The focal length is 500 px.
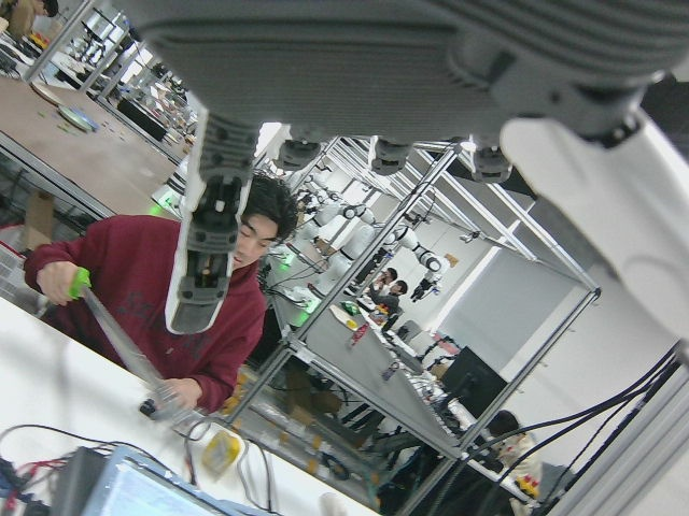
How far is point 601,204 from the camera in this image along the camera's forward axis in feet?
0.305

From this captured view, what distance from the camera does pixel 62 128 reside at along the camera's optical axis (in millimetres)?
2520

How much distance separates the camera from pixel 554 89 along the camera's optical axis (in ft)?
0.264

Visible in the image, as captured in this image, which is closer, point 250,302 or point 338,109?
point 338,109

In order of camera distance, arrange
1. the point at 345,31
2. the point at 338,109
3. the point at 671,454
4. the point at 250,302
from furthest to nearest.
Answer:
the point at 250,302 → the point at 671,454 → the point at 338,109 → the point at 345,31

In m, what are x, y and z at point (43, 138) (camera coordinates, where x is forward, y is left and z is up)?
(2.146, 1.308, 0.510)

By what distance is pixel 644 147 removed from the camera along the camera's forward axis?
0.280 feet

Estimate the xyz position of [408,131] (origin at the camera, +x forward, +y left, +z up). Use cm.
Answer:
(10.8, -1.4, 2.7)

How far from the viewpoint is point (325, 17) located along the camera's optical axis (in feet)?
0.254

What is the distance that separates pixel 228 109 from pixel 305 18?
3.3 centimetres

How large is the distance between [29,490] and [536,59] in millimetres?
868

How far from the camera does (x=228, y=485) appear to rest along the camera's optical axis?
1.038 meters

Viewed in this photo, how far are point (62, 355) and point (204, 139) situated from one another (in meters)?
1.070

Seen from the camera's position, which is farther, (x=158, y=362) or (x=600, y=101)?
(x=158, y=362)

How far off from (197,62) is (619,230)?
8.4 centimetres

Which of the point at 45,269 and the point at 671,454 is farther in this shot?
the point at 45,269

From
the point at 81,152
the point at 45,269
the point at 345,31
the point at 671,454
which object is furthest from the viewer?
the point at 81,152

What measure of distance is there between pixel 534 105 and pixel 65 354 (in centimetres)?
114.4

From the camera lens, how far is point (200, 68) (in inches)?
3.58

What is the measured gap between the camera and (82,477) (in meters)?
0.709

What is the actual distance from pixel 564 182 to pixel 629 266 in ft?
0.073

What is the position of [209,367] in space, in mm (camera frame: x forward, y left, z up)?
(1409, 387, -316)

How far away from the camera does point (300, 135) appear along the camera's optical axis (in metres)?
0.170
